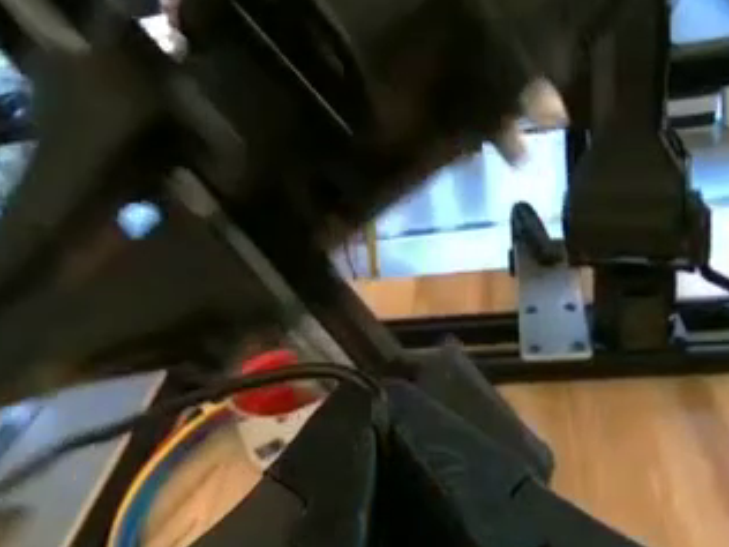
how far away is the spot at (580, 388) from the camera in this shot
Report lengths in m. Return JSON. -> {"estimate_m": 0.567}
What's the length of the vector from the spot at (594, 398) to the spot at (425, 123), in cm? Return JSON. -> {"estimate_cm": 46.7}
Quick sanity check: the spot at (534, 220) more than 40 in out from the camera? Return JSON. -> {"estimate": false}
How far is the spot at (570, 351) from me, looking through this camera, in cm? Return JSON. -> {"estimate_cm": 57.2}
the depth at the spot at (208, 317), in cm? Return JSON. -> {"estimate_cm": 13.9}
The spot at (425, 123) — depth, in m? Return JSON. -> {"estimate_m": 0.130}
